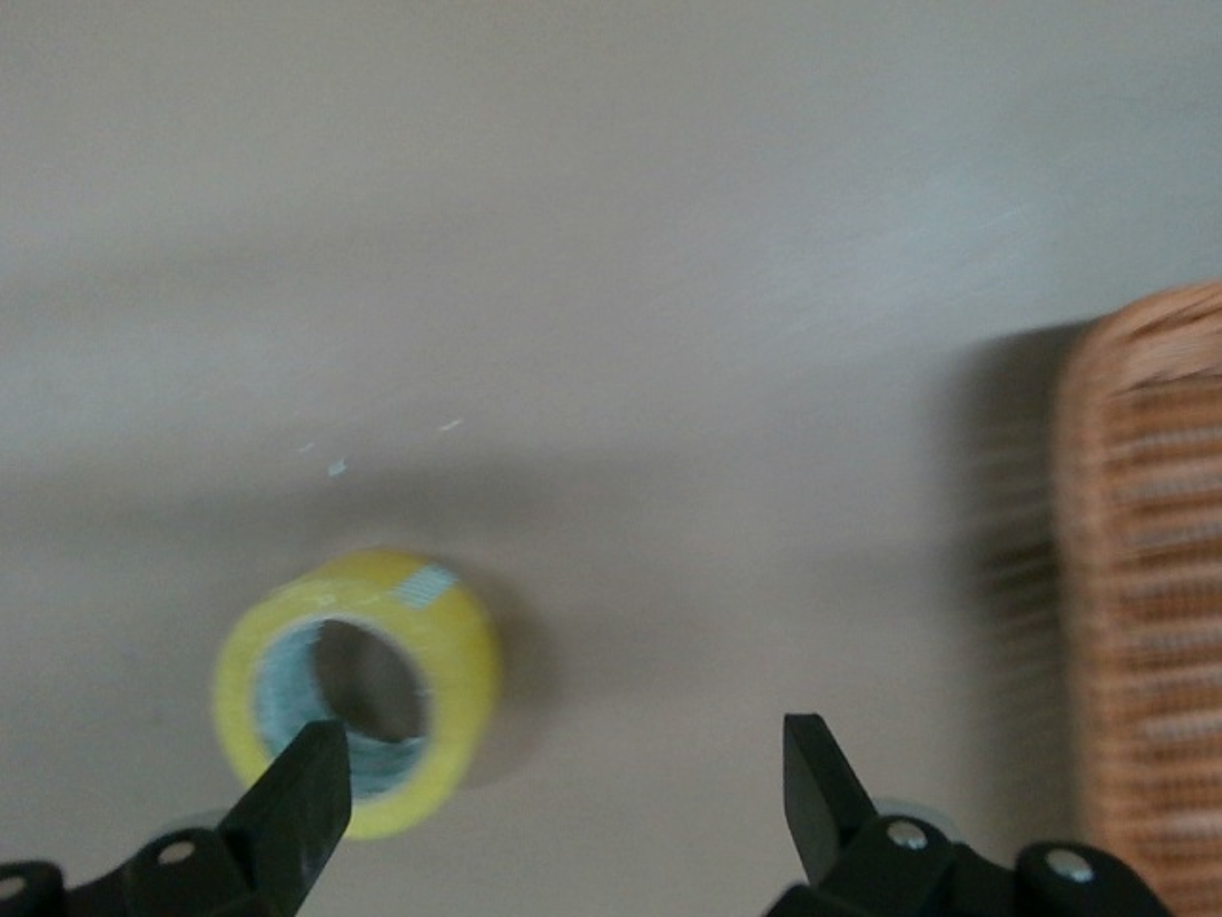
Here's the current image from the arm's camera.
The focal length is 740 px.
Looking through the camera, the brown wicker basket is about 283 mm away.
